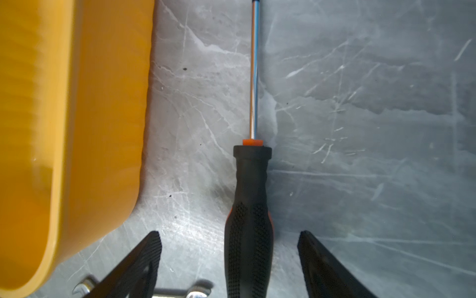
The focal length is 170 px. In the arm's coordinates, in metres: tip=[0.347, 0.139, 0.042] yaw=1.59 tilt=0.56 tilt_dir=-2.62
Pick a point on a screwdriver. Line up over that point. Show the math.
Screwdriver: at (248, 206)
Spot straight below the gripper: (233, 236)
Offset right in the image ≈ 0.008 m
Offset up in the image ≈ 0.016 m
Image right, in the arm's axes = (cos(yaw), sin(yaw)) = (cos(1.59), sin(1.59)) = (-0.019, 1.000)
Image up, in the arm's axes = (-sin(yaw), cos(yaw)) = (-1.000, -0.019)
Move = offset right × image right + offset up × image up = 0.008 × (-0.019, 1.000) + 0.016 × (-1.000, -0.019) = (-0.016, 0.008) m
Target = tip + move = (0.347, 0.139) + (-0.016, 0.008) = (0.331, 0.147) m
Distance to move = √((-0.016)² + 0.008²) = 0.018 m
Lined up already (within 0.02 m)? 0.018 < 0.02, so yes
